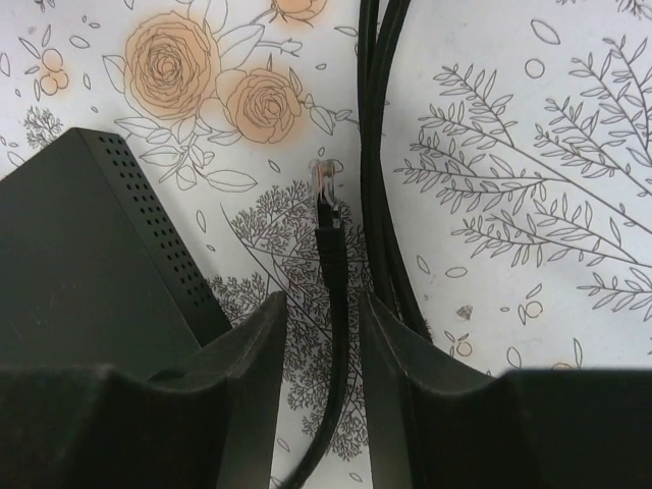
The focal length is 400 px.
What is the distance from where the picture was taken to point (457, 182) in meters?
0.141

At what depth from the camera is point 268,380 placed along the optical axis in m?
0.097

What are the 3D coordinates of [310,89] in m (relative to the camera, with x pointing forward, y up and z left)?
(0.144, 0.058, 0.006)

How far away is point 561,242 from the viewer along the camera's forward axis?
0.138 meters

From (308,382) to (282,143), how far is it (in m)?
0.095

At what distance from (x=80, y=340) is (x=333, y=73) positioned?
13.6cm

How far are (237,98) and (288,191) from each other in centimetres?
3.9

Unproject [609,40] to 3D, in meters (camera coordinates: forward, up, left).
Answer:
(0.126, 0.066, -0.090)

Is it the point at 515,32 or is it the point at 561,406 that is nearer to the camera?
the point at 561,406

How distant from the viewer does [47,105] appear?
6.44 inches

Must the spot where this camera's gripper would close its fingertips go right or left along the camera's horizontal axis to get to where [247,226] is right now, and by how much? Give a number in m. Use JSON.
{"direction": "left", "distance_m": 0.030}

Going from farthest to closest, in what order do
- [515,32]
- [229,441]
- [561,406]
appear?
1. [515,32]
2. [229,441]
3. [561,406]

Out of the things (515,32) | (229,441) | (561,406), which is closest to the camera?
(561,406)

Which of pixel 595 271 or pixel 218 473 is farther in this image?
pixel 595 271

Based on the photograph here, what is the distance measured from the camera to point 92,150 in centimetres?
13.8

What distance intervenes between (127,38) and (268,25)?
57 mm

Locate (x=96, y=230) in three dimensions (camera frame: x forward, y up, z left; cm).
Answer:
(14.0, 0.6, 8.1)

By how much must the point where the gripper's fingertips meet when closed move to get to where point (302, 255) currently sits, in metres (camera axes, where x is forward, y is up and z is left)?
(0.006, 0.017, 0.008)

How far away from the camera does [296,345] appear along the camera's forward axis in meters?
0.161

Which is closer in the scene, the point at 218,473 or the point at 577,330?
the point at 218,473

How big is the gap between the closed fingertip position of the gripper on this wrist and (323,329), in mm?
16

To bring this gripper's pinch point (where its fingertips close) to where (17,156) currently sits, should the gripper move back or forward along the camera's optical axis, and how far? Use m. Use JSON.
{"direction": "forward", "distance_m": 0.021}

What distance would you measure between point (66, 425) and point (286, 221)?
0.409ft

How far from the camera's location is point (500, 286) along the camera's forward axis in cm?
14.4

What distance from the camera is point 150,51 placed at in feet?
0.500

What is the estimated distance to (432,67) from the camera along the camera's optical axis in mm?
136

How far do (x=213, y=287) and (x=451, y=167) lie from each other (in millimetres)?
103
